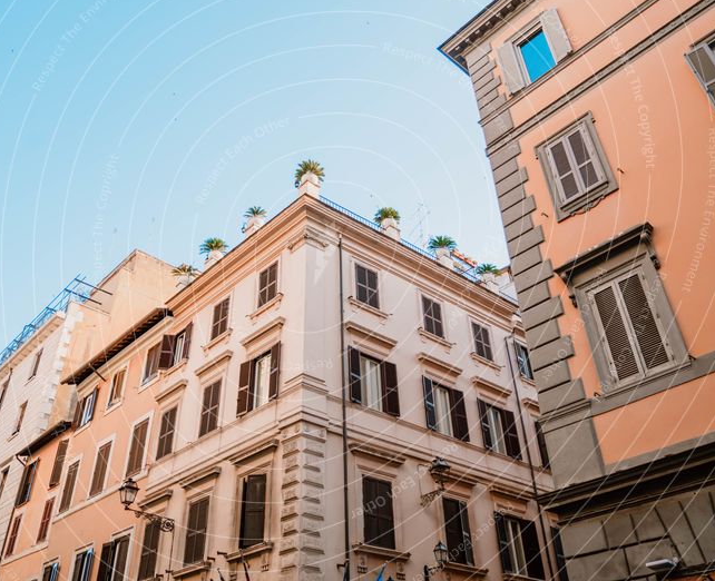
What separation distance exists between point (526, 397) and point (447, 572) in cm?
832

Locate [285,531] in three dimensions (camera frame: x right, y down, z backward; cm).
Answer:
(-160, 532, -1306)

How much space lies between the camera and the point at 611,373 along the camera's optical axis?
8665mm

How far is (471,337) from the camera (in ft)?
70.0

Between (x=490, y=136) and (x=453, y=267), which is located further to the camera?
(x=453, y=267)

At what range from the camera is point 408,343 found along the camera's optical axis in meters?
18.7

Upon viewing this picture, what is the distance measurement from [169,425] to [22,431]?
12482mm

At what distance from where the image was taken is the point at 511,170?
11800mm

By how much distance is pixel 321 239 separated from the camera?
59.2 ft

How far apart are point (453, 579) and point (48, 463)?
17.6 meters

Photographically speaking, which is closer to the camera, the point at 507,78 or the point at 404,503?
the point at 507,78

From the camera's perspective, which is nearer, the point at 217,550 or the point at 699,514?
the point at 699,514

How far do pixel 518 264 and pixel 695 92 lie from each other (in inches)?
146

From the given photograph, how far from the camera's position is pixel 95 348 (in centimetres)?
2734

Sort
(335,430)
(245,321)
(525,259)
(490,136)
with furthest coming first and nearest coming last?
(245,321), (335,430), (490,136), (525,259)

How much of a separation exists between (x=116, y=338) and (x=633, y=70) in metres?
21.3

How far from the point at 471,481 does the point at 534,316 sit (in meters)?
9.25

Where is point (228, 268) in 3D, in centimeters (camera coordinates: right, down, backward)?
(-436, -73, -1981)

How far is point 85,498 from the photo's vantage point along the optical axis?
2058 centimetres

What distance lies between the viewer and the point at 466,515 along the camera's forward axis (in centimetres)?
1708

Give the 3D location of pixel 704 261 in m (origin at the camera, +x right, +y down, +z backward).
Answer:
(4.65, -0.40, -8.24)

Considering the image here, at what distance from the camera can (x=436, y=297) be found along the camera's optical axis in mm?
20906

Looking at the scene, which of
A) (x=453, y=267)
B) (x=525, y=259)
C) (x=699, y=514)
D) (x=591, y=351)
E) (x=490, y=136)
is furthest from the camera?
(x=453, y=267)
